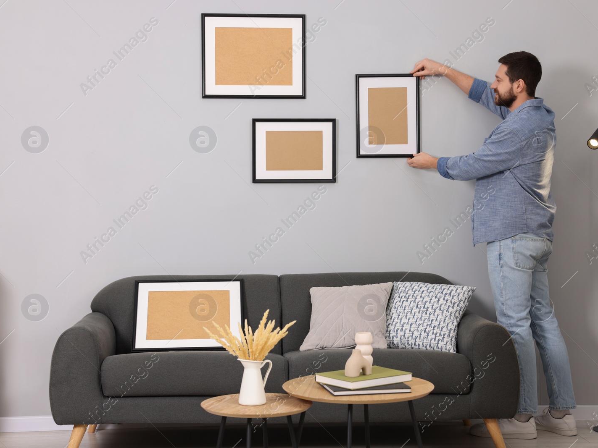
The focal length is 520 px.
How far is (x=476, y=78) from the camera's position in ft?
10.6

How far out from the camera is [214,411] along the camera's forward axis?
5.48 ft

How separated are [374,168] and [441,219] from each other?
53 cm

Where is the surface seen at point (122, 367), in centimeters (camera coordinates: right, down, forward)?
(-81, 66, 238)

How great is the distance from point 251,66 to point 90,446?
2295mm

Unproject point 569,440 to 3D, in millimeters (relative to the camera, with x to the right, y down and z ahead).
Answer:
(1418, 1138, 2775)

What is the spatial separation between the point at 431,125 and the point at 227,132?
1.26 meters

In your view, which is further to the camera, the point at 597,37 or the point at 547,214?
the point at 597,37

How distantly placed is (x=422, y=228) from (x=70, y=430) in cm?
239

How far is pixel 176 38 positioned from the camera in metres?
3.15

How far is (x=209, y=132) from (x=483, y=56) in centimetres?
176

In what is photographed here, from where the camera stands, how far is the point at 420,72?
10.5 ft

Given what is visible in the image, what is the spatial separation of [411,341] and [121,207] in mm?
1829

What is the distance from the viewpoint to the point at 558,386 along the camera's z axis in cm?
289

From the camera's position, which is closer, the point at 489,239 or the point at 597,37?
the point at 489,239

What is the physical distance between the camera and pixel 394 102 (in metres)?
3.24

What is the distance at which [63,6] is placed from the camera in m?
3.09

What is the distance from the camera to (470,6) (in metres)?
3.29

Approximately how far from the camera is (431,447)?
104 inches

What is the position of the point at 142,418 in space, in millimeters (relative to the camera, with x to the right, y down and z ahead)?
(-717, 894, 2379)
